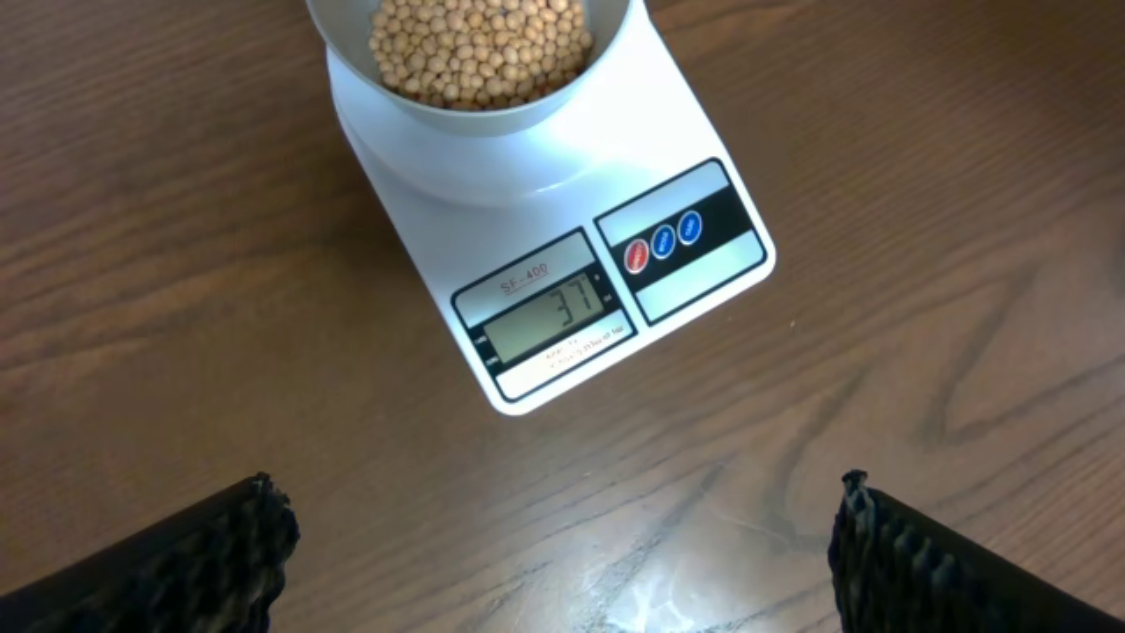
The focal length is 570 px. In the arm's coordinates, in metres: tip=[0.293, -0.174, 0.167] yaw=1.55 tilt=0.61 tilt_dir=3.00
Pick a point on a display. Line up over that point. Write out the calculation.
Display: at (565, 306)
Spot straight below the gripper: (533, 445)
Gap right in the image ≈ 0.013 m
Gap up in the image ≈ 0.062 m
Image right, in the arm's axes = (cos(yaw), sin(yaw)) = (cos(1.55), sin(1.55)) = (0.021, 1.000)
Image up, in the arm's axes = (-sin(yaw), cos(yaw)) = (-1.000, 0.021)
Move = gap right * image right + gap up * image up = 0.013 * (0.021, 1.000) + 0.062 * (-1.000, 0.021) = (-0.062, 0.014) m
Goal = tip + move = (0.293, -0.174) + (-0.062, 0.014) = (0.231, -0.160) m
Length of the move = sqrt((-0.062)^2 + 0.014^2) = 0.064 m
Lined up before moving (within 0.02 m)? 0.064 >= 0.02, so no
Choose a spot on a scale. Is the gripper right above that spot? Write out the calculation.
Scale: at (580, 227)
Spot straight below the gripper: (533, 445)
Gap right in the image ≈ 0.019 m
Gap up in the image ≈ 0.098 m
Image right, in the arm's axes = (cos(yaw), sin(yaw)) = (cos(1.55), sin(1.55)) = (0.021, 1.000)
Image up, in the arm's axes = (-sin(yaw), cos(yaw)) = (-1.000, 0.021)
Move = gap right * image right + gap up * image up = 0.019 * (0.021, 1.000) + 0.098 * (-1.000, 0.021) = (-0.098, 0.021) m
Goal = tip + move = (0.293, -0.174) + (-0.098, 0.021) = (0.195, -0.153) m
Length of the move = sqrt((-0.098)^2 + 0.021^2) = 0.100 m
Lined up (within 0.02 m)? 0.100 >= 0.02, so no
